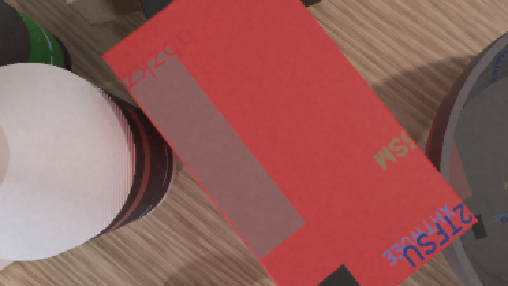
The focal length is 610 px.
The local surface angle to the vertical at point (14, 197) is 27 deg.
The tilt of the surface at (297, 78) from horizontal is 0 deg.
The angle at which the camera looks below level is 88 deg.
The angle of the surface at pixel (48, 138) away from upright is 27 deg.
